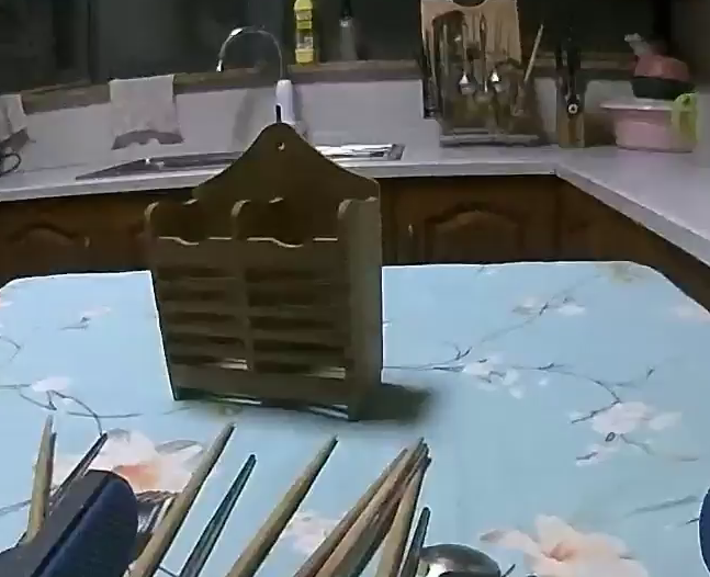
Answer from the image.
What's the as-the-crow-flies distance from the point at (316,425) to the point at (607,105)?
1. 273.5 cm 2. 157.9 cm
2
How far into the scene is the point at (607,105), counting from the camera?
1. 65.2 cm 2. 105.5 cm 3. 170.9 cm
3
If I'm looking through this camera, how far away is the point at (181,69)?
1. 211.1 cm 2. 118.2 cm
1
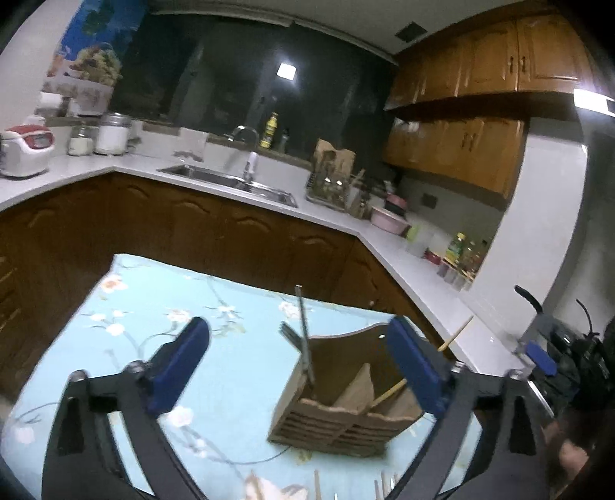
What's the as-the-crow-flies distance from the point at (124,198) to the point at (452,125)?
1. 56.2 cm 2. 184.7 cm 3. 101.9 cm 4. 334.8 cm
2
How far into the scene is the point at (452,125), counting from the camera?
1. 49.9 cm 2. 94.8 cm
2
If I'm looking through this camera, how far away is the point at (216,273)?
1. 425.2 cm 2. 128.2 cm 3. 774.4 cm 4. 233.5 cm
2
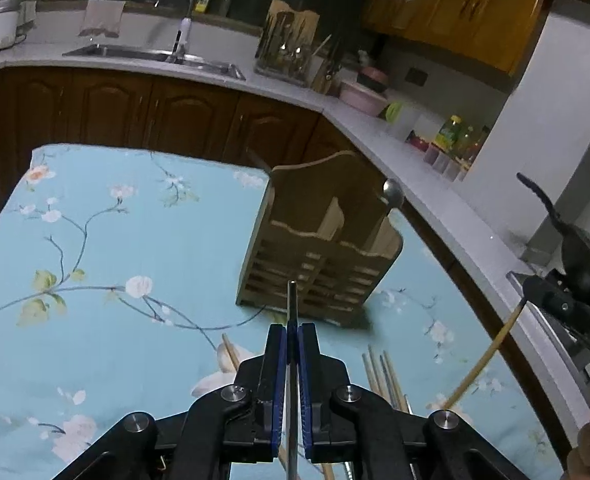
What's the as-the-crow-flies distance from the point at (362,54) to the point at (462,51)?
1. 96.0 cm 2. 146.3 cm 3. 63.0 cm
1
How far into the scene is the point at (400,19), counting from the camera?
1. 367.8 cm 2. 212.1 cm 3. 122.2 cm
3
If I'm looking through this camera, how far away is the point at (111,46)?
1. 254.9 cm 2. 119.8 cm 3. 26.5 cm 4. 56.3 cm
2
